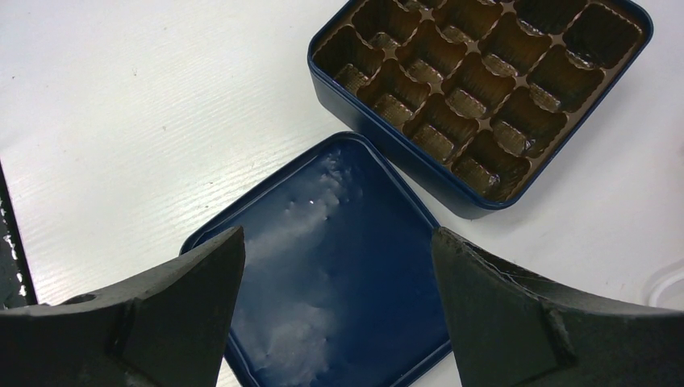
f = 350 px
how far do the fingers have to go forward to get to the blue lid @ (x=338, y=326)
About 9 mm along the axis.

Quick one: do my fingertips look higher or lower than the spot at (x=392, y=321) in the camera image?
In the camera image, the fingertips appear higher than the spot at (x=392, y=321).

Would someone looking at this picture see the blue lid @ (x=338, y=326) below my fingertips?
Yes.

